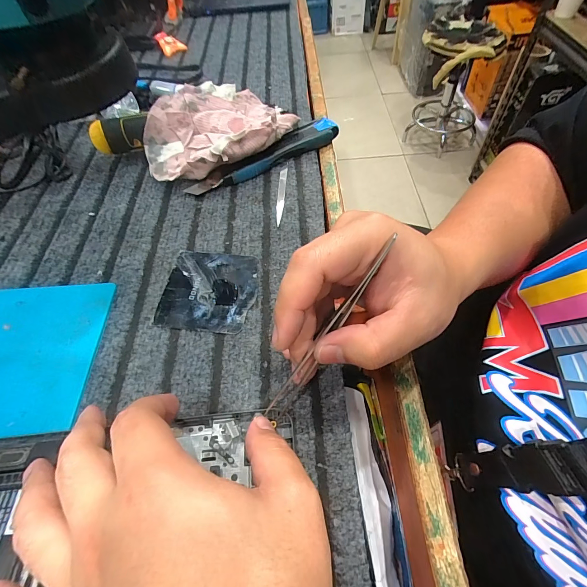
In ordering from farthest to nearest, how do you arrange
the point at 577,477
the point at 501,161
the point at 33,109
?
the point at 501,161, the point at 33,109, the point at 577,477

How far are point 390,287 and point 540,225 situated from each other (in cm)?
19.0

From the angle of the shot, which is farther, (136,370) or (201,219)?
(201,219)

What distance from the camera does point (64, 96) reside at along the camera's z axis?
0.212 m

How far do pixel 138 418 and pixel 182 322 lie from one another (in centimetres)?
11.2

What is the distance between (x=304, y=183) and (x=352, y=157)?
4.707ft

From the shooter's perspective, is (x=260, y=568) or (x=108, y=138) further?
(x=108, y=138)

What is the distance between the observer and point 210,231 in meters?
0.319

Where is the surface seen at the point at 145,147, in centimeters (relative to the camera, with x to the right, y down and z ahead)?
(-16.5, -16.2, 37.1)

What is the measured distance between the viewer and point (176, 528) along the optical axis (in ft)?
0.380

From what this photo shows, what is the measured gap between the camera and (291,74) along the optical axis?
0.486 metres

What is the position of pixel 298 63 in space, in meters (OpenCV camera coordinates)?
(0.009, -0.355, 0.503)

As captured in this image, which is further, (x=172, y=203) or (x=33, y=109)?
(x=172, y=203)

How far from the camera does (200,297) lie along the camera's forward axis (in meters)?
0.273

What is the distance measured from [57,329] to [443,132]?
6.023 ft

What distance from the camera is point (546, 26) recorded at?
0.975 metres

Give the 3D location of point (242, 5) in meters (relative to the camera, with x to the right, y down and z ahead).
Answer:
(-0.096, -0.552, 0.631)

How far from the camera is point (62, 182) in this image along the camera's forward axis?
375mm

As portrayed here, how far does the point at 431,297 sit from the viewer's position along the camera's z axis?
0.178 m

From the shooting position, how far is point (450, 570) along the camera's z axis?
17.0 centimetres

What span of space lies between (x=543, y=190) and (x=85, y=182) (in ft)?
1.513

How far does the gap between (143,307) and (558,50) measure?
145.2 centimetres

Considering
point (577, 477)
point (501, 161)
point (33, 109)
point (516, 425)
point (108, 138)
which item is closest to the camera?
point (577, 477)
